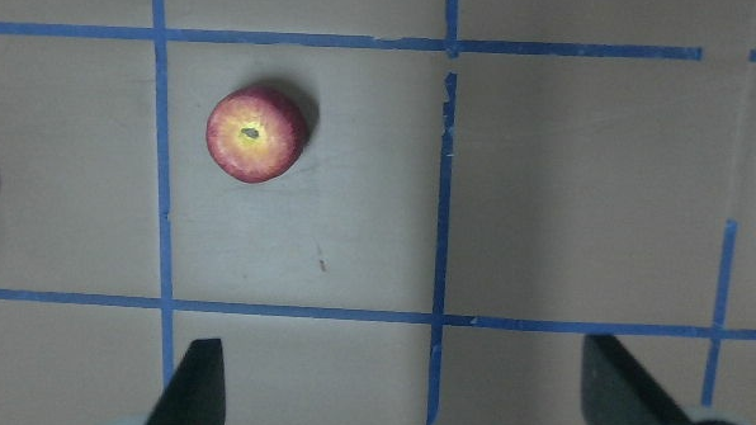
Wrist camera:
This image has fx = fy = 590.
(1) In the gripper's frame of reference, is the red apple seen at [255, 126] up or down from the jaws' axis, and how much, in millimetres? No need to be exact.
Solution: up: 35
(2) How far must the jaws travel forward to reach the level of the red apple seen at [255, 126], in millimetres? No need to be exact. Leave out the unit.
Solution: 276
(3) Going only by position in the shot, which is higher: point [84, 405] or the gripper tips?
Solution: the gripper tips
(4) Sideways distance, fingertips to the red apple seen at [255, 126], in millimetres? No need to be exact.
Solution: left: 86
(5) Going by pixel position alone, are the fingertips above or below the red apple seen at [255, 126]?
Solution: below
